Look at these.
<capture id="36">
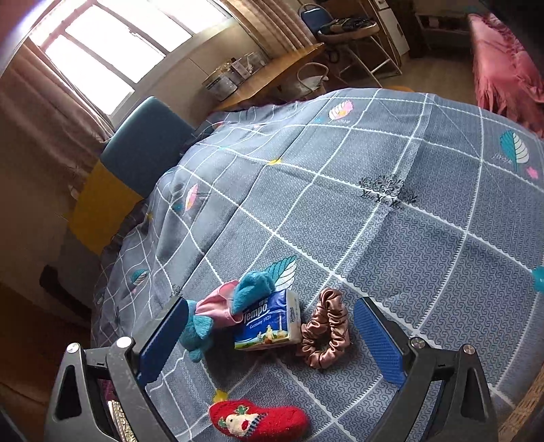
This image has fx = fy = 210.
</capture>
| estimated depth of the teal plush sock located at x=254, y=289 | 20.5 centimeters |
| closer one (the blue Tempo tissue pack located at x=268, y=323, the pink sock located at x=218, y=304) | the blue Tempo tissue pack |
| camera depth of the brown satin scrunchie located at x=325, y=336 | 17.5 centimeters |
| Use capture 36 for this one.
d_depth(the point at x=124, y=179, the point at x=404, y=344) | 66.3 centimeters |
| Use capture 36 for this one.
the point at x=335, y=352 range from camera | 15.3 centimeters |
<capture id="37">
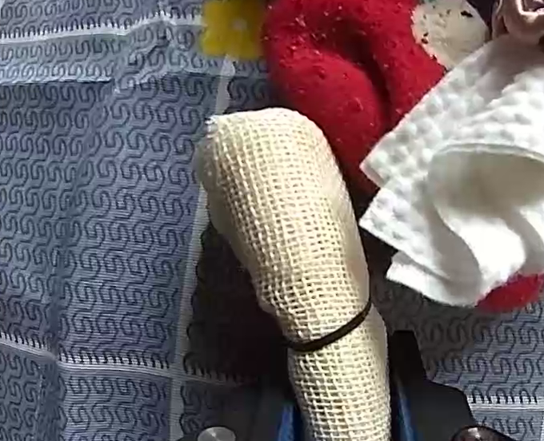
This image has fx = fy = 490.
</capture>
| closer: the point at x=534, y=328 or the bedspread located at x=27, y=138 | the point at x=534, y=328 |
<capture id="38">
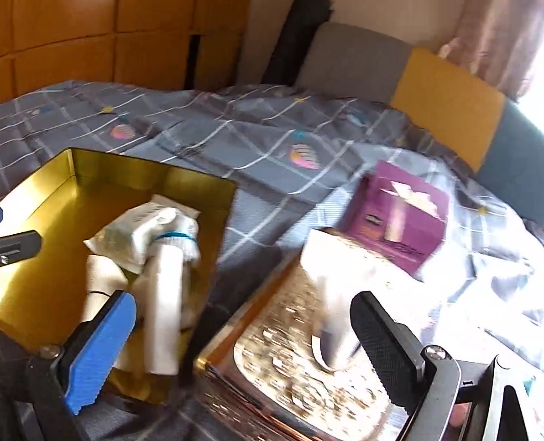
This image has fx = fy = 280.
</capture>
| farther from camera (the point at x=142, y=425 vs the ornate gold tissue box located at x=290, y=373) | the point at x=142, y=425 |
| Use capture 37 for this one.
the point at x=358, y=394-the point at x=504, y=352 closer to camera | the point at x=358, y=394 |
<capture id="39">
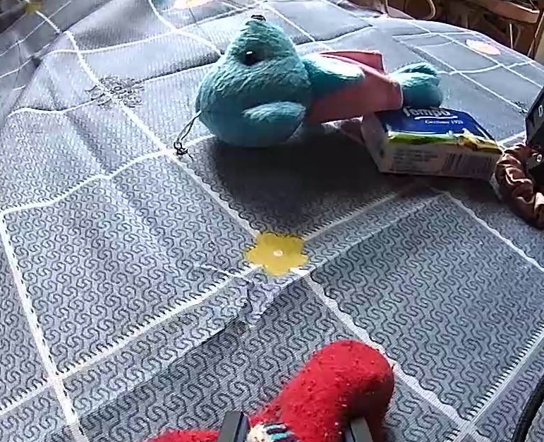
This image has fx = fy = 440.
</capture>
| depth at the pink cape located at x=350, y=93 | 23.8 centimeters |
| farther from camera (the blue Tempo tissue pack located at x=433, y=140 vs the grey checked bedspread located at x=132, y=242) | the blue Tempo tissue pack |
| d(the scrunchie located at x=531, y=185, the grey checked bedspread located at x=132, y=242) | 21.7 centimeters |
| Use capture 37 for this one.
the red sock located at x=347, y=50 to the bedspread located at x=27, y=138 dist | 10.9 centimeters |
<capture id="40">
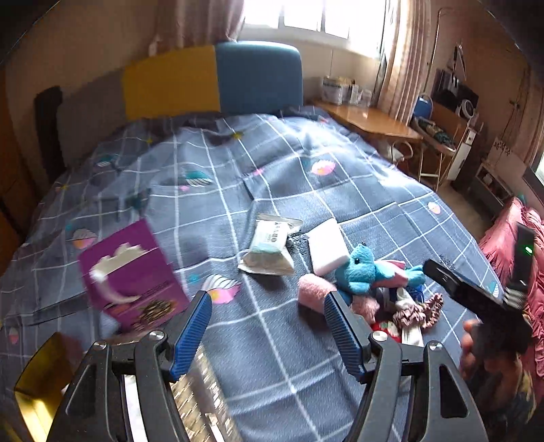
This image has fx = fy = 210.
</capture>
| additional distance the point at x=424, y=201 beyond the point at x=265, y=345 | 23.2 centimeters |
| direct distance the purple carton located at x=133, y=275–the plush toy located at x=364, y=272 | 28.3 centimeters |
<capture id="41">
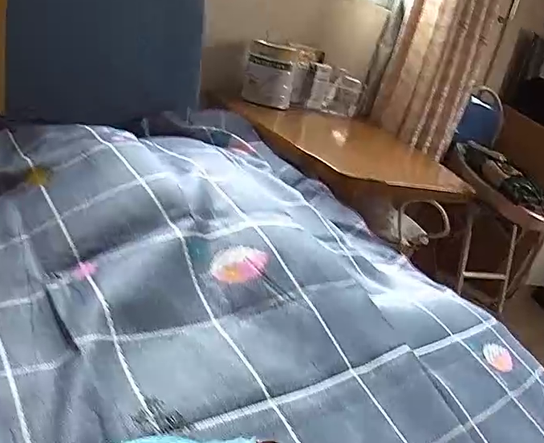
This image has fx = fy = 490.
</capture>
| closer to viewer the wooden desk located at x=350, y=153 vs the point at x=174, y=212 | the point at x=174, y=212 |
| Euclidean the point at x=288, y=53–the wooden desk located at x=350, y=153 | 34.3 centimeters |
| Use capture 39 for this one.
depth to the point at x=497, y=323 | 16.4 centimeters |
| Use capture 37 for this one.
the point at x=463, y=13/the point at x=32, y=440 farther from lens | the point at x=32, y=440 |
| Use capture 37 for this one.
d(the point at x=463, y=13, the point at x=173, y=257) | 10.1 centimeters |
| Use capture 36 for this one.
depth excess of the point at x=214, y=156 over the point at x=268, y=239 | 18.7 centimeters |
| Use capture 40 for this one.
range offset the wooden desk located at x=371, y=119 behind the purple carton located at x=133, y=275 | 72.1 centimeters |
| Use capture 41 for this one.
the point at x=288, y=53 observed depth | 125.9 centimeters |
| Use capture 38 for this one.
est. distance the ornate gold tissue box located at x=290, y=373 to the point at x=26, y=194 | 37.7 centimeters |
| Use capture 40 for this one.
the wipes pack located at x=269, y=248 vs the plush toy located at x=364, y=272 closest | the plush toy |
